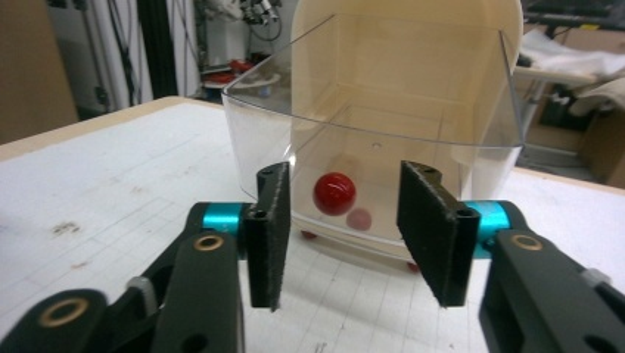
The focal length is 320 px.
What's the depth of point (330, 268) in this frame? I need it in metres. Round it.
0.25 m
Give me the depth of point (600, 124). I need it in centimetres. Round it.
181 cm
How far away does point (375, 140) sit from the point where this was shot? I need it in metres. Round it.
0.12 m
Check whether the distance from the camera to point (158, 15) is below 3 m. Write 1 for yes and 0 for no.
1
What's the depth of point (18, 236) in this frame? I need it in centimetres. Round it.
26 cm
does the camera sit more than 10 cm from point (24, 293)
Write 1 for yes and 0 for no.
1
